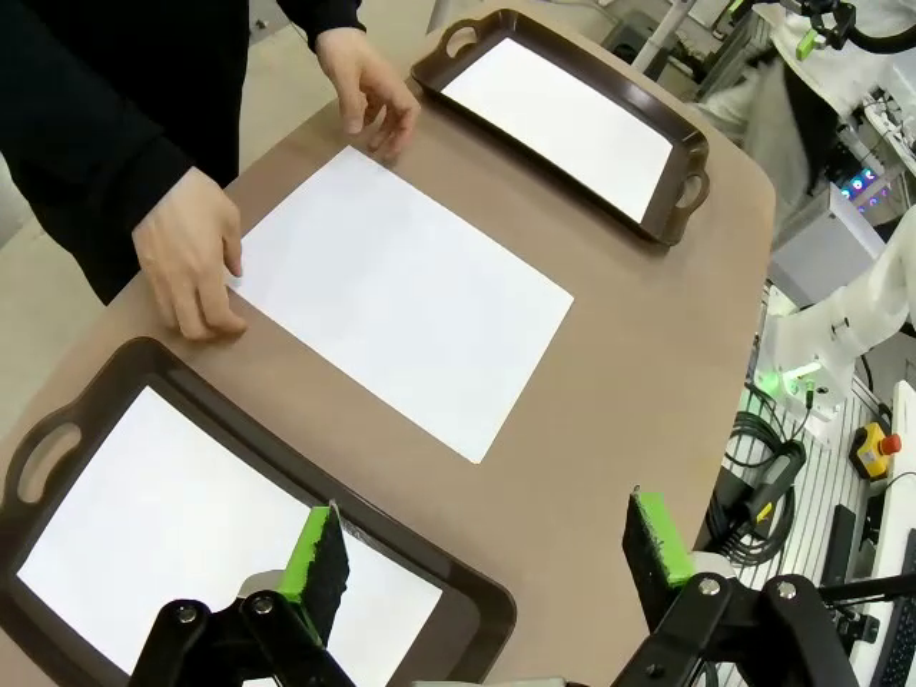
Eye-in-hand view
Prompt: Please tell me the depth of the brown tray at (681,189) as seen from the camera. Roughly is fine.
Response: 0.66 m.

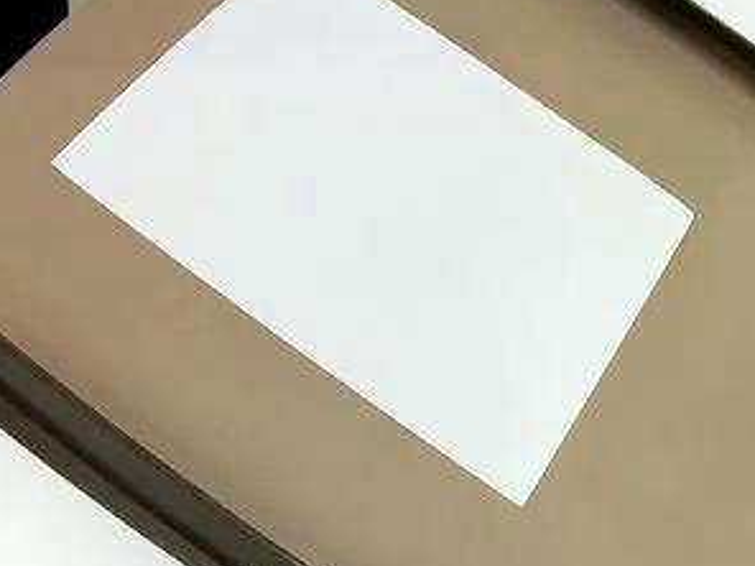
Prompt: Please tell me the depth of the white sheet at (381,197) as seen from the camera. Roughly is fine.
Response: 0.48 m.

